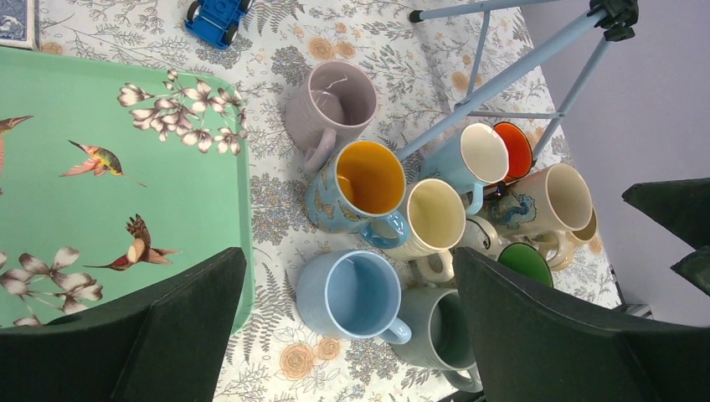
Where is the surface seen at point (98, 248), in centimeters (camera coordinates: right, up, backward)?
(-25.8, -4.3, -35.6)

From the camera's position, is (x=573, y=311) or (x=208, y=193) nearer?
(x=573, y=311)

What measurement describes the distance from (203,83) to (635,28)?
2.423ft

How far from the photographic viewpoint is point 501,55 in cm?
71.2

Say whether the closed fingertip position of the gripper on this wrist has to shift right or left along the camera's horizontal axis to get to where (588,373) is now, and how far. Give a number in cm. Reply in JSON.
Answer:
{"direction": "right", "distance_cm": 4.4}

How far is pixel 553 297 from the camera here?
90 mm

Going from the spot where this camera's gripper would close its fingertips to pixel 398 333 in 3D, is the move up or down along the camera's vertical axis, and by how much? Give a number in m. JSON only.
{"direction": "down", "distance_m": 0.123}

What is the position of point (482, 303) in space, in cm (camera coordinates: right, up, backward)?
(4.1, -3.2, -11.7)

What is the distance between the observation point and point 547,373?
79 mm

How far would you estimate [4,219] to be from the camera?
1.086 ft

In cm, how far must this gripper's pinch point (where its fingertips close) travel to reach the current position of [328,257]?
26.2

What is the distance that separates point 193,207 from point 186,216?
13 mm

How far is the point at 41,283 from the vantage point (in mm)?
331

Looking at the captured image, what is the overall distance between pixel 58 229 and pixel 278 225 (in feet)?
0.71

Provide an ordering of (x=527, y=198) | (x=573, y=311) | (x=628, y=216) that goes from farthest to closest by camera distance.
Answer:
(x=628, y=216), (x=527, y=198), (x=573, y=311)

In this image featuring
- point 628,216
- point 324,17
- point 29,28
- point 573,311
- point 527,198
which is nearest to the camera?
point 573,311

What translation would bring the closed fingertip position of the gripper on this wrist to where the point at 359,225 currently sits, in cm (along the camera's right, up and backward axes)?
(0.5, -0.5, -27.1)

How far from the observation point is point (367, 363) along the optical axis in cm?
45.0

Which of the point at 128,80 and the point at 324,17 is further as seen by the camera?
the point at 324,17

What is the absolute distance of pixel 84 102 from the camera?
0.38 meters

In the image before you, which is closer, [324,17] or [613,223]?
[324,17]

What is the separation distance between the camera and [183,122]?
16.51 inches

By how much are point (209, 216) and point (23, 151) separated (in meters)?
0.18

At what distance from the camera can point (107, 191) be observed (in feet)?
1.22

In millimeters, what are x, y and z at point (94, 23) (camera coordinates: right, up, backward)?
(-301, 207, -407)

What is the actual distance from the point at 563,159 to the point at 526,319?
74.2 centimetres

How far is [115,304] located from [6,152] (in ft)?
1.27
